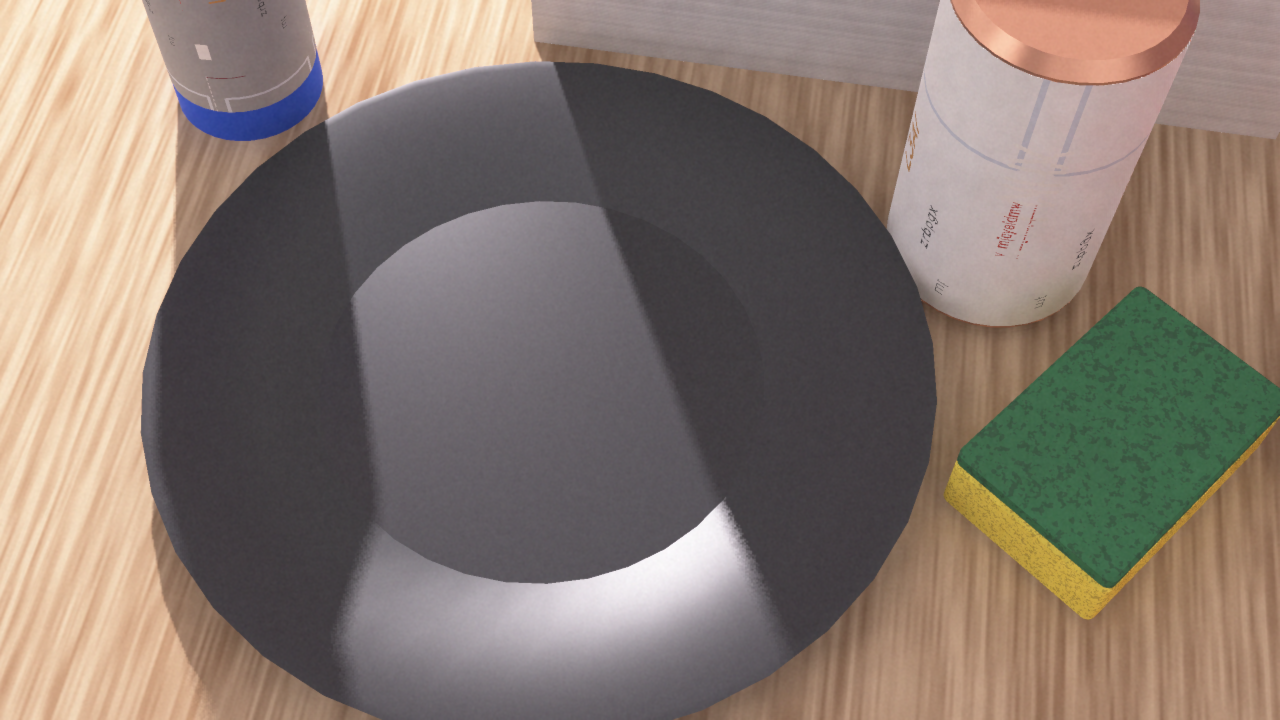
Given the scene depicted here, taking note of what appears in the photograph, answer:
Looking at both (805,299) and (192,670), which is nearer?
(192,670)

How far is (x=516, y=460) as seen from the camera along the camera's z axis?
0.467m

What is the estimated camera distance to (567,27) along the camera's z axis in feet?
1.810

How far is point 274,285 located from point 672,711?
0.609 feet

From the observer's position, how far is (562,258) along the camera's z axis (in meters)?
0.506

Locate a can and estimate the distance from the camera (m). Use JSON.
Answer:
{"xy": [1028, 146], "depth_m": 0.420}

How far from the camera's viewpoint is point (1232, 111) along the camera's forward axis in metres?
0.532

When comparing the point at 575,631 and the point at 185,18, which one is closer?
the point at 575,631

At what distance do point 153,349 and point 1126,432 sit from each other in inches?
11.28

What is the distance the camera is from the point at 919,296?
48.5 centimetres

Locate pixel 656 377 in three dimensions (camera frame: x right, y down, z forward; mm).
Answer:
(5, 5, 483)

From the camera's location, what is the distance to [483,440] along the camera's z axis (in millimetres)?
471

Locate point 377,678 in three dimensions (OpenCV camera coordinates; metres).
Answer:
(-0.070, 0.085, 0.420)

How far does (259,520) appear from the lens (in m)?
0.448

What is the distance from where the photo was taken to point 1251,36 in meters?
0.503

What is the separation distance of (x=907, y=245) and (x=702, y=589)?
0.424ft

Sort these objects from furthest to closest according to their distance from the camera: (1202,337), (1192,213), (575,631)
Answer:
1. (1192,213)
2. (1202,337)
3. (575,631)

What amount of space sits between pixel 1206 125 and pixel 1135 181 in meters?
0.036
